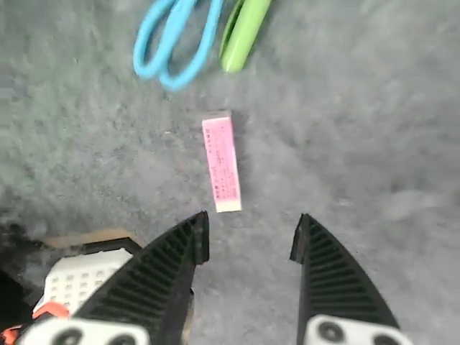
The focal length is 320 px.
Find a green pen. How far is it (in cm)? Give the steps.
Position in the image: (244, 29)
Opposite edges: (225, 26), (256, 39)
Size in pixels = √((256 - 225)² + (39 - 26)²) = 34 px
Real size ≈ 1.7 cm
Depth = focal length · real size / size in pixels = 320 · 1.7 / 34 = 16.0 cm
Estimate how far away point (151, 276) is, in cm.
9.3
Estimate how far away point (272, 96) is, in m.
0.18
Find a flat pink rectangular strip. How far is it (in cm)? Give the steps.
Position in the image: (221, 164)
Opposite edges: (208, 164), (236, 160)
Size in pixels = √((236 - 208)² + (164 - 160)²) = 28 px
Real size ≈ 1.6 cm
Depth = focal length · real size / size in pixels = 320 · 1.6 / 28 = 18.3 cm
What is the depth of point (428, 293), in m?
0.24
